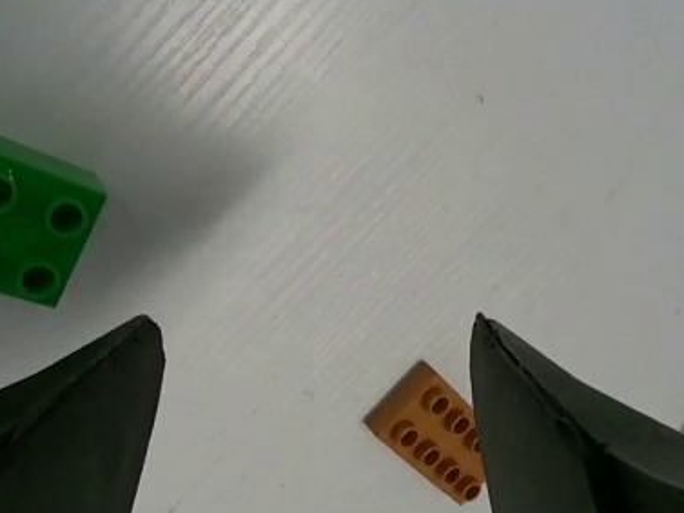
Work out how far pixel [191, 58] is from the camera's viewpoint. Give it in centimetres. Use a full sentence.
Along the camera's viewing axis, pixel [191, 58] is 18.3 cm out.

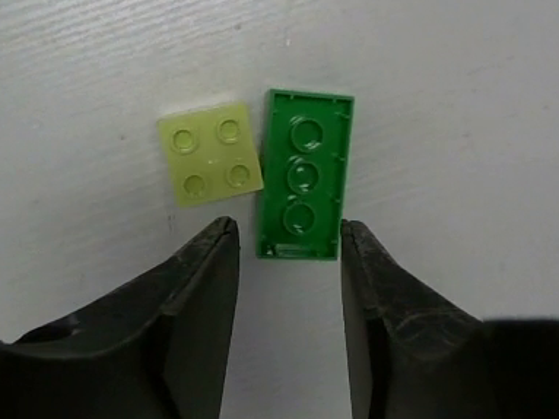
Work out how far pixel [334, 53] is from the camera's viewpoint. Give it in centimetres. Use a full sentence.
Along the camera's viewing axis, pixel [334, 53] is 21.8 cm out.

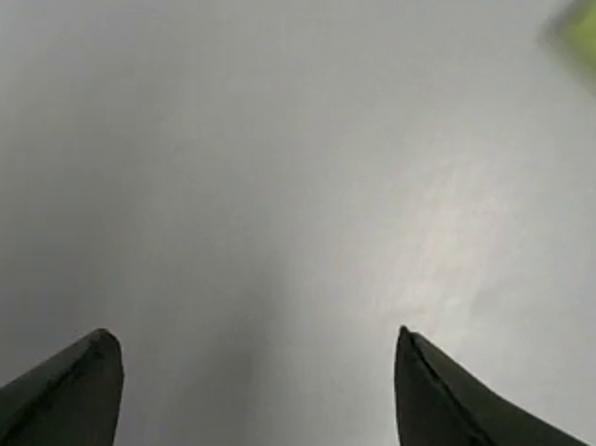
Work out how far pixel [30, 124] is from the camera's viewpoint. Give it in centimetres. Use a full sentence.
Along the camera's viewing axis, pixel [30, 124] is 25.7 cm out.

